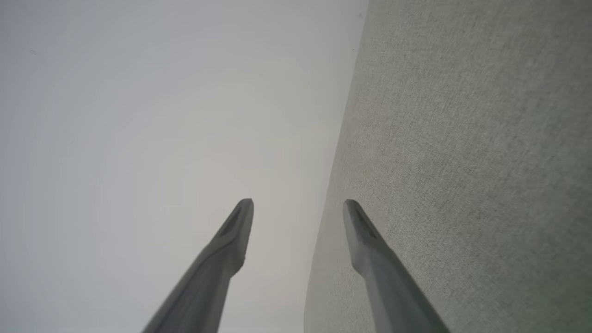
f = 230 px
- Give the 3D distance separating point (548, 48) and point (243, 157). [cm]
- 58 cm.
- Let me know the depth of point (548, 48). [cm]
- 9 cm.
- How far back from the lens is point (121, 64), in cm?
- 49 cm.
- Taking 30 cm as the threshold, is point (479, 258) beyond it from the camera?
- No.
